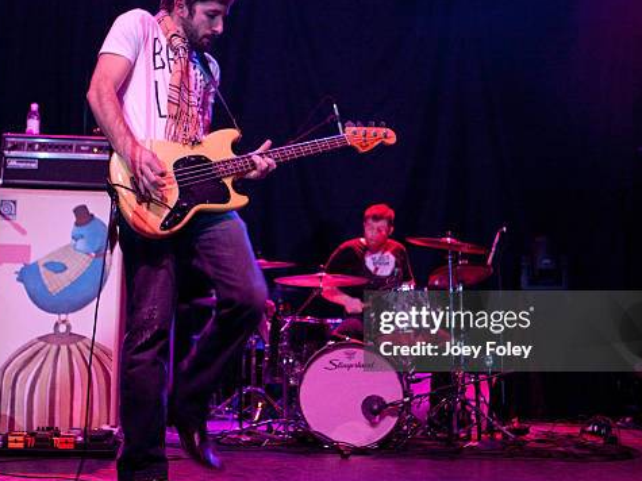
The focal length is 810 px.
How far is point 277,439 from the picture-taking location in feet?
18.2

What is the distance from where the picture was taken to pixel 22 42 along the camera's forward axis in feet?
23.4

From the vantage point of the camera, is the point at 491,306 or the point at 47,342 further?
the point at 491,306

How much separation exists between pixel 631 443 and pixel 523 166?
272 centimetres

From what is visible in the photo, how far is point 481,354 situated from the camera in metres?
6.58

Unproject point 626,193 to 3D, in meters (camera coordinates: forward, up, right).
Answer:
(7.65, 0.43, 2.82)

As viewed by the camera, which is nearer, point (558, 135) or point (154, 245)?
point (154, 245)

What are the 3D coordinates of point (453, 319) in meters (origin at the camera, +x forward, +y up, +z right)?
(5.50, -0.53, 0.88)

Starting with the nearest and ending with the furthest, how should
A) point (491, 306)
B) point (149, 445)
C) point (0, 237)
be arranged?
point (149, 445) → point (0, 237) → point (491, 306)

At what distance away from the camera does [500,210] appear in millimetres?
7505

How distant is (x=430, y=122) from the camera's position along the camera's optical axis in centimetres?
749

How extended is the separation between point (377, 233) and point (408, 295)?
1009mm

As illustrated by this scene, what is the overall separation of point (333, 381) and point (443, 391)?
1.01m

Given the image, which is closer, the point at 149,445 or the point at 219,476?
the point at 149,445

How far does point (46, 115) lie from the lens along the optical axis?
23.1 feet

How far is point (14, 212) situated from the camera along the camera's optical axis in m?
4.64

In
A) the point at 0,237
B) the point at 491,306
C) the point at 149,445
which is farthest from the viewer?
the point at 491,306

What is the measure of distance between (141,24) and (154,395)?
1.43 metres

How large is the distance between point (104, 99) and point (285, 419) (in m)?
3.28

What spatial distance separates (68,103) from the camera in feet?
23.3

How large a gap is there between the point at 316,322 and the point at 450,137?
8.15 feet

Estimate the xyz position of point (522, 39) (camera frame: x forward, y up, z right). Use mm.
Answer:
(7679, 1877, 1881)

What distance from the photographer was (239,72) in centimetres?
737
